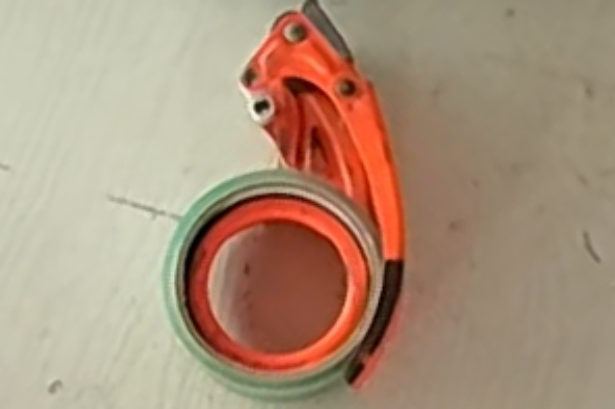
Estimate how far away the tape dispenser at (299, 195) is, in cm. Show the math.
Edge pixels: (344, 39), (205, 368)
True size ≈ 15.1 cm
Size in pixels = sqrt((344 - 205)^2 + (368 - 39)^2) = 357 px
Focal length ≈ 1170 px
Depth = focal length * true size / size in pixels = 1170 * 15.1 / 357 = 49.5 cm
